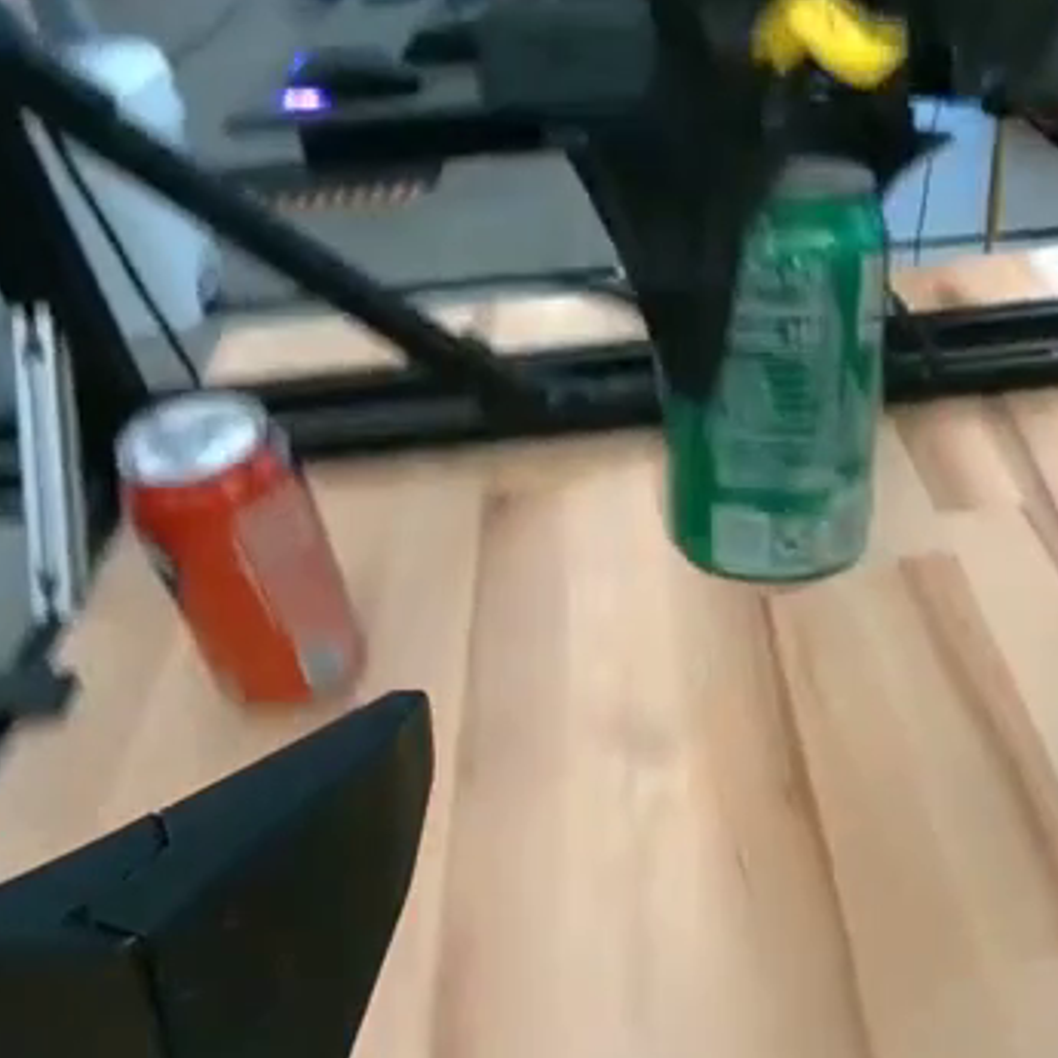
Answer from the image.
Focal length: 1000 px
If the image were mirrored left-to-right, which side would the green can @ <771, 440> be on relative to the red can @ <219, 504>, right or left? left
Would a robot be mistaken if it reported that the green can @ <771, 440> appears right of the red can @ <219, 504> in the camera image? no
